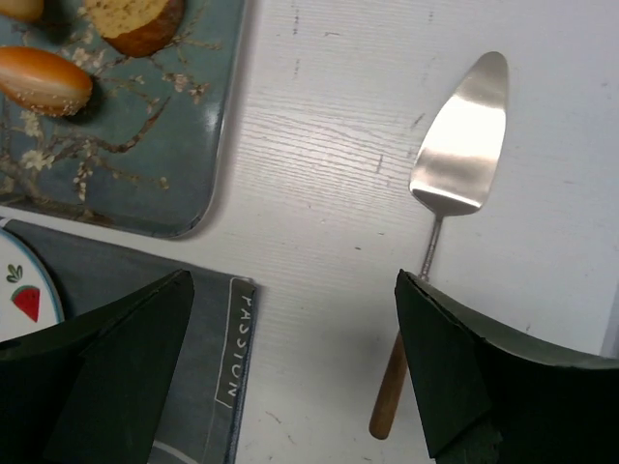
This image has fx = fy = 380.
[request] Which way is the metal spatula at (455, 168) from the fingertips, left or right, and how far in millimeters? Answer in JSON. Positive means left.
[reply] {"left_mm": -116}
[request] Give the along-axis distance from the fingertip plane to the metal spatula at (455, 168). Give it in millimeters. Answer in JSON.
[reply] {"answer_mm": 143}
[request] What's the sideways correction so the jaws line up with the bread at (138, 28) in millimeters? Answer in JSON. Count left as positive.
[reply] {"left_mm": 130}
